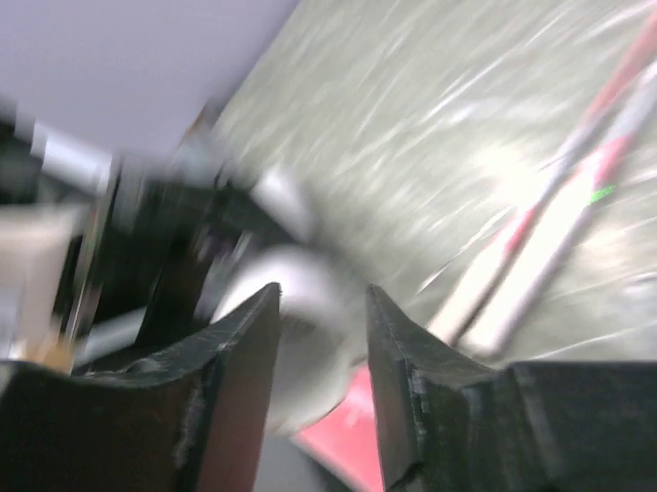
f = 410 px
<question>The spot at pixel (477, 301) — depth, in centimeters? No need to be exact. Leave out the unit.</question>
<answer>36</answer>
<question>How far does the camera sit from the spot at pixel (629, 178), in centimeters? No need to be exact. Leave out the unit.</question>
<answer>33</answer>
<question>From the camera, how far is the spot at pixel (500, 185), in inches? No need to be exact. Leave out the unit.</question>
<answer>15</answer>
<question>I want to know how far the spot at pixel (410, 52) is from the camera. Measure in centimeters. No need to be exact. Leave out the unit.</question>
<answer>49</answer>
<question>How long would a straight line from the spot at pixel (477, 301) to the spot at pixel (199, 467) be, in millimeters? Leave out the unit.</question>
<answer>330</answer>
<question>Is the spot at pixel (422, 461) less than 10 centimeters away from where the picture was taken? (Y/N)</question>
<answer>Y</answer>
